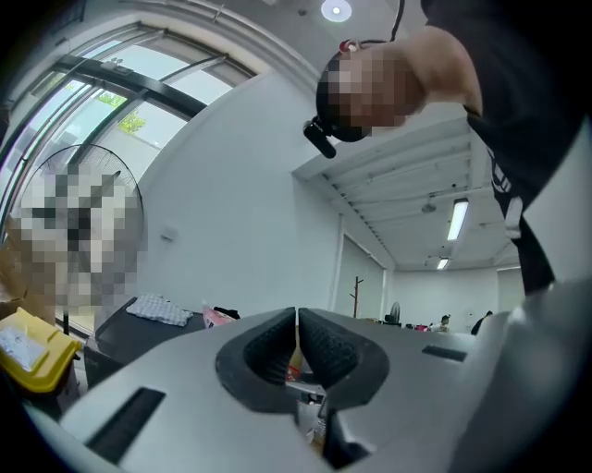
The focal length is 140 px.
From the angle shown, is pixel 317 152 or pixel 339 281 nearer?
pixel 317 152

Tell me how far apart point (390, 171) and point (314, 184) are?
1.24 m

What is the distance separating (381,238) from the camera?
3.95 m

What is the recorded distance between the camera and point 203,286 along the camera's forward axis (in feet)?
3.47

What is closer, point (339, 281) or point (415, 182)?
point (415, 182)

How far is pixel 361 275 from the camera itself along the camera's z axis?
337.5cm

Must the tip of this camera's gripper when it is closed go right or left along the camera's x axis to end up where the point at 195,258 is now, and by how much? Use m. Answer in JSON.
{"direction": "left", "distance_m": 0.880}

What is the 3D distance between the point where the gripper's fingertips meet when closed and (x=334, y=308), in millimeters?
2743

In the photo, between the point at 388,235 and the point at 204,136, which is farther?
the point at 388,235

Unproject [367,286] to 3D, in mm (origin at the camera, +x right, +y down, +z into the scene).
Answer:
(2056, 1467, 3675)

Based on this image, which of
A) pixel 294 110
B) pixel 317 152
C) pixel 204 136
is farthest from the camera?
pixel 294 110

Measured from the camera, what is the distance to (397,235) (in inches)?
137.02

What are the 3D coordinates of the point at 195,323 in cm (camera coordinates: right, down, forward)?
(-53.8, 46.6, 57.5)

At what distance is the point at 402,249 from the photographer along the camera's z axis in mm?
4282

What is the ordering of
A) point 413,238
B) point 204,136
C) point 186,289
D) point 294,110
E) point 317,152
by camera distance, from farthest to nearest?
1. point 413,238
2. point 294,110
3. point 317,152
4. point 204,136
5. point 186,289

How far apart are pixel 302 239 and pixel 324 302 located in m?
1.13

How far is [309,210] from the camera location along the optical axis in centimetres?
211.2

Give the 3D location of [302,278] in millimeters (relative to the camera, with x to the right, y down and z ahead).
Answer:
(84, 585, 1886)

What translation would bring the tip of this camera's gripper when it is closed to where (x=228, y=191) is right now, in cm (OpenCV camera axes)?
(-69.9, -51.2, 119.5)

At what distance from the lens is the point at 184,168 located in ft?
3.30

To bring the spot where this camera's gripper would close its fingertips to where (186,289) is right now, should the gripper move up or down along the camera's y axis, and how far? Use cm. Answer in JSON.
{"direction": "down", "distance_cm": 39.6}

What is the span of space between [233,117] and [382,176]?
7.576 ft

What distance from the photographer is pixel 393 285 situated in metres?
5.53

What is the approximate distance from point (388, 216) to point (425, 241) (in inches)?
73.85

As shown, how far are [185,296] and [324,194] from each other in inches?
94.22

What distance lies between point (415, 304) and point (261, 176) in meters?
7.18

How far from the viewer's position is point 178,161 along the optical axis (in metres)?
0.96
